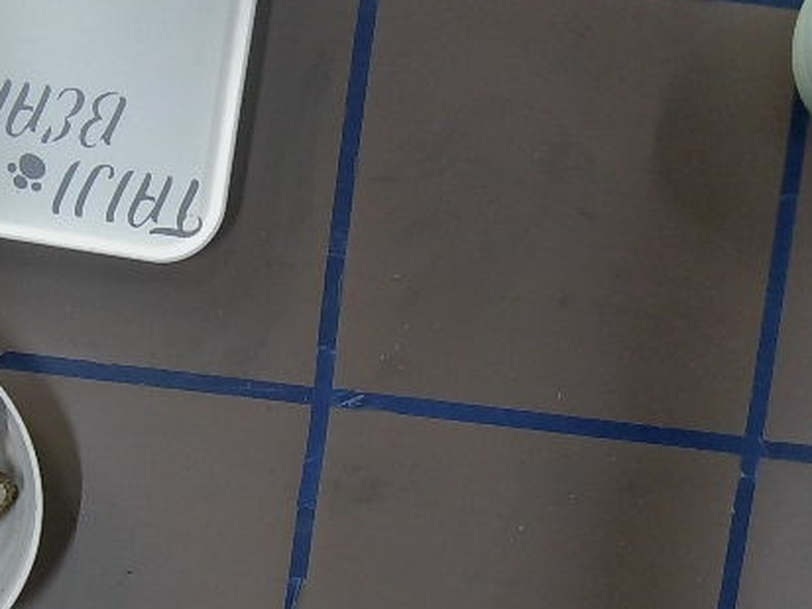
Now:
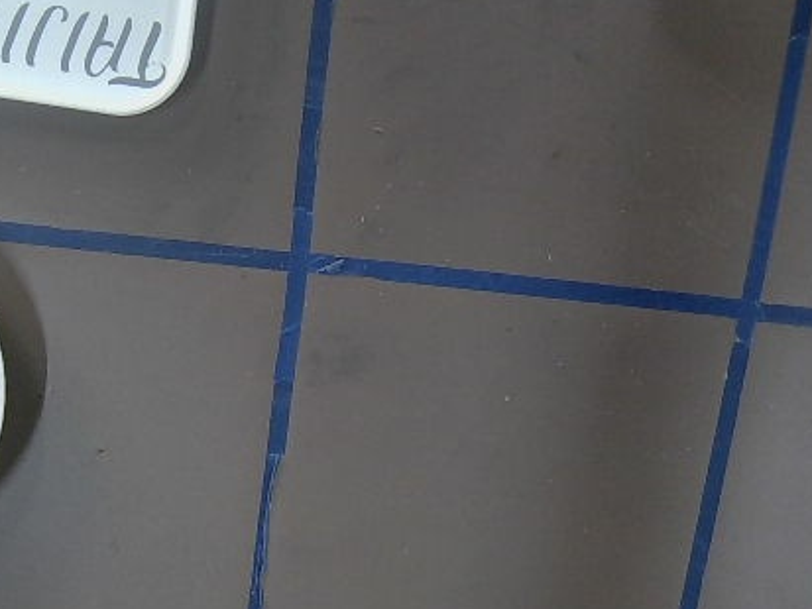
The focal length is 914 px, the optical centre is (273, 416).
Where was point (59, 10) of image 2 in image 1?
[107, 168]
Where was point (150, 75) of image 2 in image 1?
[187, 226]
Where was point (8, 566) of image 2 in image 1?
out of view
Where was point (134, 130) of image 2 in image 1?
[171, 275]
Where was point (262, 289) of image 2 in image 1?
[287, 421]
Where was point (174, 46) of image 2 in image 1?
[210, 200]
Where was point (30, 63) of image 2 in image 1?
[78, 215]
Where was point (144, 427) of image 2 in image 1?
[172, 550]
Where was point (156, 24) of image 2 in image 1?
[194, 181]
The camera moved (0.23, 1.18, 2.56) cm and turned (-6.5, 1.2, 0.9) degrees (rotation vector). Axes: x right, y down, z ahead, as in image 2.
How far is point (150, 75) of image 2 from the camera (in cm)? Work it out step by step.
Same point in image 1: (187, 226)
Lens distortion: small
Without the rotation = (187, 226) rotated by (6.5, -1.2, -0.9) degrees = (161, 116)
Shift in y = 116 - 75 = 41 px
Pixels from centre = 116 - 416 = -300 px
Depth = (focal length * move down - pixels from centre * move ahead) / shift = (914 * 1.18 - (-300) * 2.56) / 41 = (1078.52 - (-768)) / 41 = 1846.52 / 41 = 45.0 cm
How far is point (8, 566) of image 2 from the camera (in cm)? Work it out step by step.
Same point in image 1: out of view, so can't triangulate
Estimated depth ≈ 49.6 cm
